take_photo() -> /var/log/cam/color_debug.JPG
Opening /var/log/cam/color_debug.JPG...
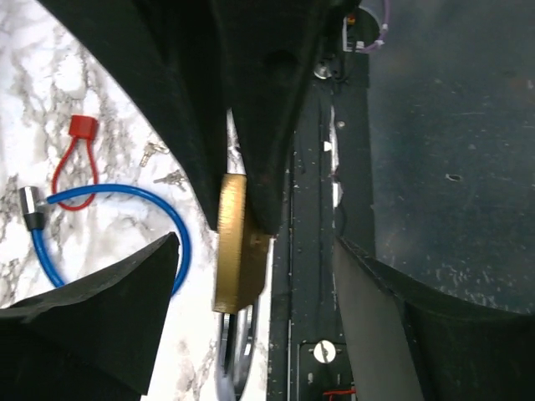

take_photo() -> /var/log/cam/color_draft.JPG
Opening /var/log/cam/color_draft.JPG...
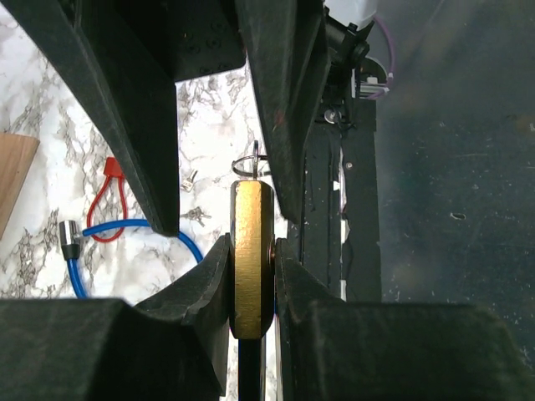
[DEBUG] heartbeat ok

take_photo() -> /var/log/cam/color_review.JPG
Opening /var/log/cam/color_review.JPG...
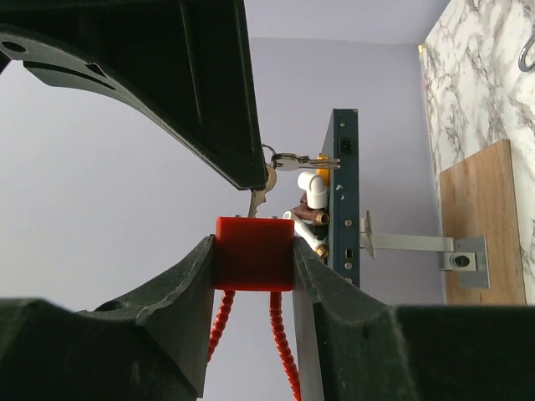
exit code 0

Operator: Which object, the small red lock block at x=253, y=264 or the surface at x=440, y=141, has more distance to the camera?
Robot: the surface at x=440, y=141
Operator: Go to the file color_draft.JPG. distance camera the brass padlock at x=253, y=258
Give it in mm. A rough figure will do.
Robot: around 103 mm
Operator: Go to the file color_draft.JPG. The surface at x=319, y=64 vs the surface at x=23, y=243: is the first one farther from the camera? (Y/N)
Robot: N
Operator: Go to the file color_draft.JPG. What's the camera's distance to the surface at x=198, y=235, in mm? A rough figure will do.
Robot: around 524 mm
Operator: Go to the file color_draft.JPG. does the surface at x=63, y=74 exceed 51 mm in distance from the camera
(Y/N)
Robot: Y
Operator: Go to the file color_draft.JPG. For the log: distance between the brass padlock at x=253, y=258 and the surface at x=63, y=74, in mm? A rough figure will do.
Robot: around 86 mm
